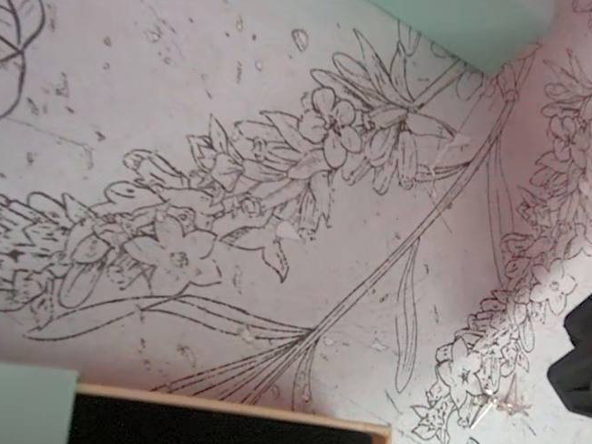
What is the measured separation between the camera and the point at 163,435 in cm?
13.4

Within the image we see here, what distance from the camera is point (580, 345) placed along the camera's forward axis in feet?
0.493

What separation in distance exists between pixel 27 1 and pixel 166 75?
34 mm

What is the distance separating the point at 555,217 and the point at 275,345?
0.117m

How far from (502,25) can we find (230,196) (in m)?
0.101

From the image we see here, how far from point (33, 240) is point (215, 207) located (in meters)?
0.044

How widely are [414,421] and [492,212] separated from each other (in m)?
0.075

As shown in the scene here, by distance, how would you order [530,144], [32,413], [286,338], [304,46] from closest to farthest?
1. [32,413]
2. [286,338]
3. [304,46]
4. [530,144]

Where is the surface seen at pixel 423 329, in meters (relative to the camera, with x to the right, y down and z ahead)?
(0.041, 0.033, 0.189)

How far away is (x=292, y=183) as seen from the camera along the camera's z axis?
0.613 feet

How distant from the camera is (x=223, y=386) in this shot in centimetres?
16.6

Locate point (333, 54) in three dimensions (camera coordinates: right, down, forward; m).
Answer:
(0.014, -0.049, 0.202)

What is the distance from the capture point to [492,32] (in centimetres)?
20.0

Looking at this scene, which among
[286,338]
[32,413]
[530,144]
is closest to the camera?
[32,413]

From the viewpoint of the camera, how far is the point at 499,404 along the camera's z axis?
0.190 m

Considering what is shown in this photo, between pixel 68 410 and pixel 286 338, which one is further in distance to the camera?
pixel 286 338

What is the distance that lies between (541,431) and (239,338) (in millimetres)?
109

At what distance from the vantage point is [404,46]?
212mm

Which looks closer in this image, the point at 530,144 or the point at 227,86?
the point at 227,86

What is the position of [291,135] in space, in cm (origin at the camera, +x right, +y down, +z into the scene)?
(0.1, -2.3, 19.1)

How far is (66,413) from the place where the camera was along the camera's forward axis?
0.122 meters

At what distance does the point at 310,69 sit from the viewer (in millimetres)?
198
